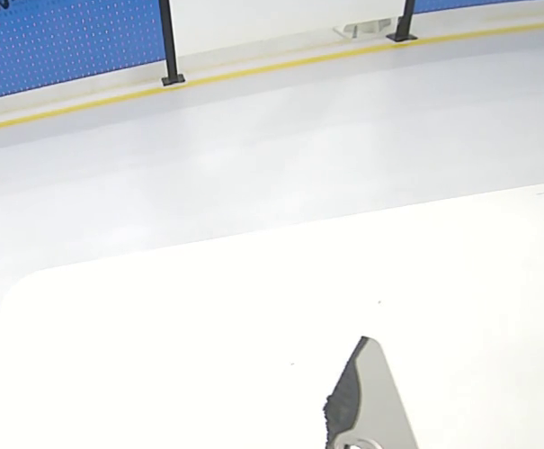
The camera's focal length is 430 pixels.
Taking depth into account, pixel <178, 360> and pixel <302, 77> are 102.3 in apart.
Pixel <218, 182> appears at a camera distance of 76.0 in.
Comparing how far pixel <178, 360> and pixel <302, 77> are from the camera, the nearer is pixel <178, 360>.
